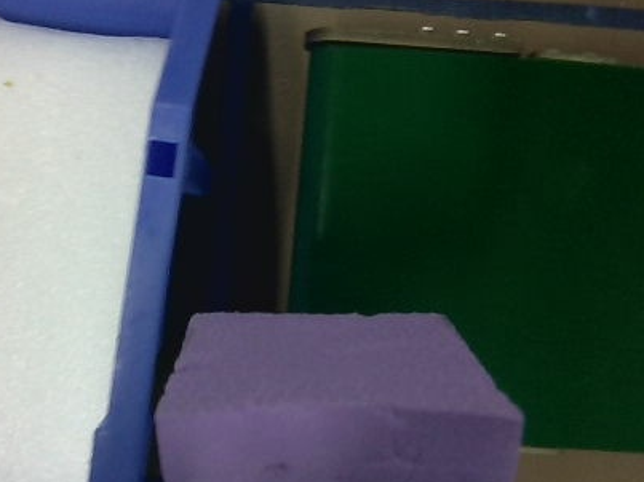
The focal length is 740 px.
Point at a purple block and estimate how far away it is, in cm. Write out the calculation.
Pixel: (337, 449)
Endpoints: (165, 479), (512, 479)
Size in pixels = 512 - 165 = 347 px
Physical size ≈ 6.8 cm
Depth = focal length × physical size / size in pixels = 740 × 6.8 / 347 = 14.5 cm
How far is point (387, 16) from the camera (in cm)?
34.9
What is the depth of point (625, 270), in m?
0.29
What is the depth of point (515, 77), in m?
0.28
